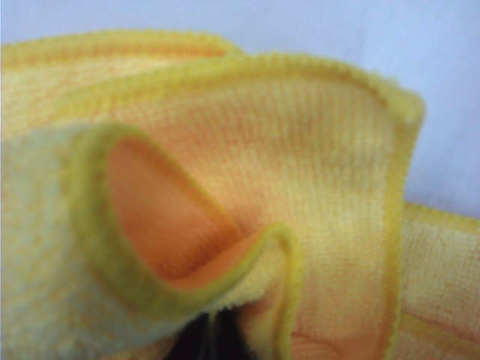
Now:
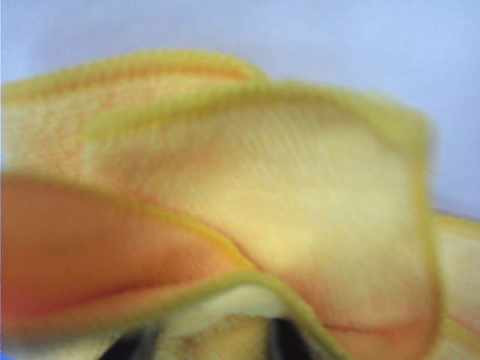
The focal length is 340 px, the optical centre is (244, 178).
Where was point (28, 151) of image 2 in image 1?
out of view
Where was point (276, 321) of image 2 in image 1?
on the gripper
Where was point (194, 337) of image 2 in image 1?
out of view
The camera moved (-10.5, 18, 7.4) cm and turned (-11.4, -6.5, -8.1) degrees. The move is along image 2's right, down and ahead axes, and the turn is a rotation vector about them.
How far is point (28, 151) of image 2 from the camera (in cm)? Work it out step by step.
Match in image 1: out of view, so can't triangulate
Depth ≈ 11.3 cm
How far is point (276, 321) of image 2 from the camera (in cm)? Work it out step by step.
Match in image 1: it moves with the camera, so can't triangulate
Depth ≈ 9.0 cm
